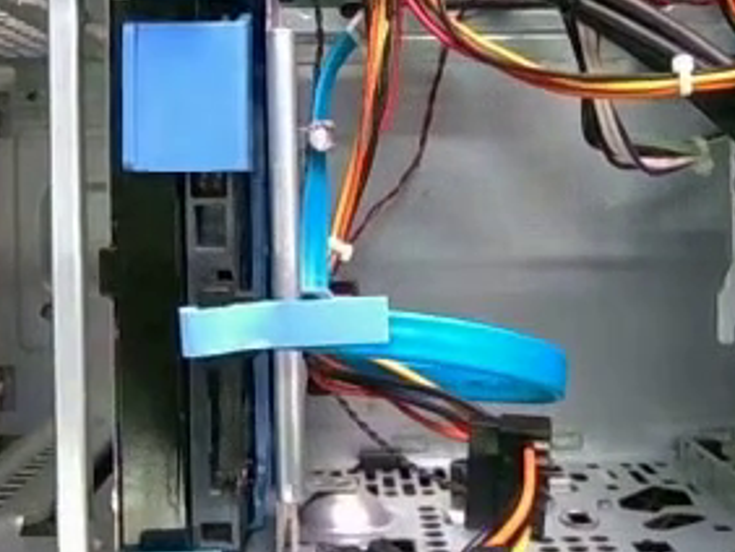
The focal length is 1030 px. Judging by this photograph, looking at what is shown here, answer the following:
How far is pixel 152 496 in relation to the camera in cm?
18.6

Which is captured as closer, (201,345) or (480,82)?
(201,345)

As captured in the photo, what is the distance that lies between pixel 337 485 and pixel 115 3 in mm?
181

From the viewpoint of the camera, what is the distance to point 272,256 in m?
0.192

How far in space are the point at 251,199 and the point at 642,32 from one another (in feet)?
0.386

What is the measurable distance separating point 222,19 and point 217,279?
0.048m

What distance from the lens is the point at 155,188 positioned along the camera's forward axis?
18.1cm

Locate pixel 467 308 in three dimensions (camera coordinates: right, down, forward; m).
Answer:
(0.033, 0.010, 0.342)

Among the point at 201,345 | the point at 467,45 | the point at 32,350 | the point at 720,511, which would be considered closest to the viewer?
the point at 201,345

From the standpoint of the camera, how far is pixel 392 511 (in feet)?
0.943

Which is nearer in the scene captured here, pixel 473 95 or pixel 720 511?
pixel 720 511

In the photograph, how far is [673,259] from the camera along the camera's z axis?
34.4cm

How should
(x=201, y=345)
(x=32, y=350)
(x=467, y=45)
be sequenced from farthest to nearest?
(x=32, y=350) > (x=467, y=45) > (x=201, y=345)

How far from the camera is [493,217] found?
34.1 centimetres

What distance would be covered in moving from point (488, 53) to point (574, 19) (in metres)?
0.033

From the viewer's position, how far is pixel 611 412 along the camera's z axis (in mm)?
346

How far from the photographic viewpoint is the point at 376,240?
33.9 centimetres

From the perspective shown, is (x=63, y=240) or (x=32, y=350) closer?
(x=63, y=240)

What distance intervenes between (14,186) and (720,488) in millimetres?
234

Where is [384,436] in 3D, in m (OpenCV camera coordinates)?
(0.005, 0.051, 0.338)

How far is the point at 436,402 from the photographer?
222 mm

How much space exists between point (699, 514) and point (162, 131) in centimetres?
18.7

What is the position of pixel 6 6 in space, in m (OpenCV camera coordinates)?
(-0.081, -0.060, 0.224)
